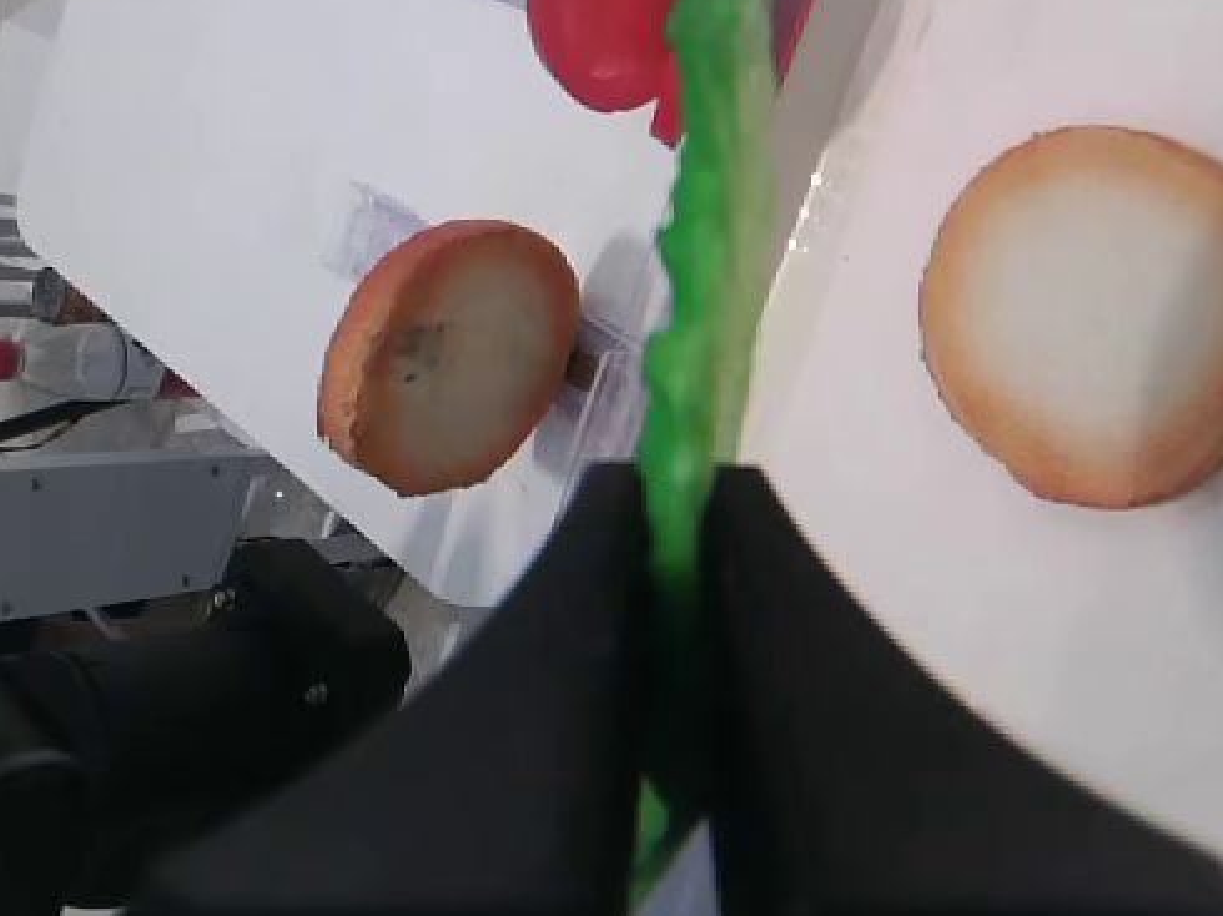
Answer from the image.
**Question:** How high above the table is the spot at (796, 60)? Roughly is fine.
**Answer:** Its height is 25 millimeters.

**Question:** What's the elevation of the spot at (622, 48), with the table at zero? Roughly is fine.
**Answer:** It's 55 millimeters up.

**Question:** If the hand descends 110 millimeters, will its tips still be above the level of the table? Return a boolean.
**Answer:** True.

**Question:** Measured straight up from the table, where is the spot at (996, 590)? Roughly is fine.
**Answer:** Its height is 0 millimeters.

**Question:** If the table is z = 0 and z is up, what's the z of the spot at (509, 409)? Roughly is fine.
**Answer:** Its height is 32 millimeters.

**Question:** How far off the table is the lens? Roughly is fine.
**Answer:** The camera is at 338 millimeters.

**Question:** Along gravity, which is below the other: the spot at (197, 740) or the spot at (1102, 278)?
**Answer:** The spot at (1102, 278) is lower.

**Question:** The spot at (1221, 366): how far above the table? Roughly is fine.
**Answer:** It's 20 millimeters up.

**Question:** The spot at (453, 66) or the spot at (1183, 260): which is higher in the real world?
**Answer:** The spot at (1183, 260) is higher.

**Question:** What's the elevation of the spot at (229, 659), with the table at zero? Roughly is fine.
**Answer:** It's 40 millimeters up.

